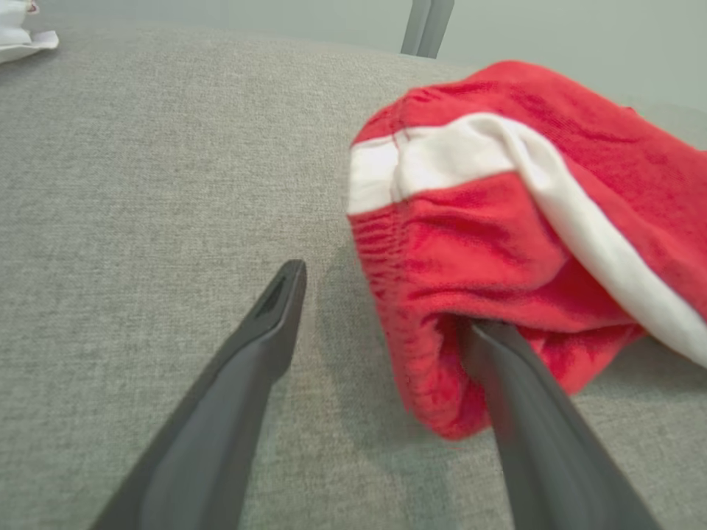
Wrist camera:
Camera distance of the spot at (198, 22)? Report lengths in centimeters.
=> 51.1 cm
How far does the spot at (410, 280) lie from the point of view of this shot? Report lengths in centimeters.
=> 7.9 cm
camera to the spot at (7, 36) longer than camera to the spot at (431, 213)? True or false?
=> True
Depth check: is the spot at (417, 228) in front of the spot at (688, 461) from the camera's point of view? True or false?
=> True
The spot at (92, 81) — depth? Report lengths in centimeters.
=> 19.0 cm
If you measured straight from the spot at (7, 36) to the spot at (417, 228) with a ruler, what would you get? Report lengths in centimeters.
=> 24.9 cm
